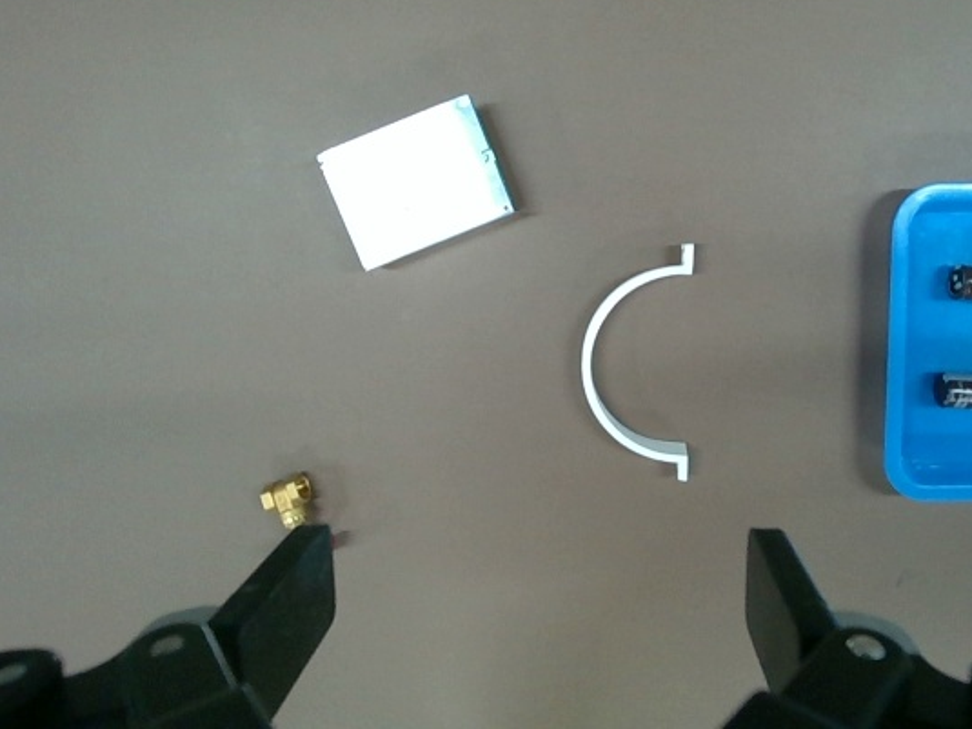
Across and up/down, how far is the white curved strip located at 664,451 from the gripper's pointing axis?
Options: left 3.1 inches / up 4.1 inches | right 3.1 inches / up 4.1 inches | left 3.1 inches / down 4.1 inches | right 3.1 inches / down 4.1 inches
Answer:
right 3.1 inches / down 4.1 inches
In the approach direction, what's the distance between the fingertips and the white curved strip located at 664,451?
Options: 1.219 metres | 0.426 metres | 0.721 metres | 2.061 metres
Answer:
0.426 metres
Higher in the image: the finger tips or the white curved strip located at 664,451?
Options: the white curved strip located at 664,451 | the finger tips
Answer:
the white curved strip located at 664,451
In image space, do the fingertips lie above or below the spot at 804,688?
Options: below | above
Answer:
above
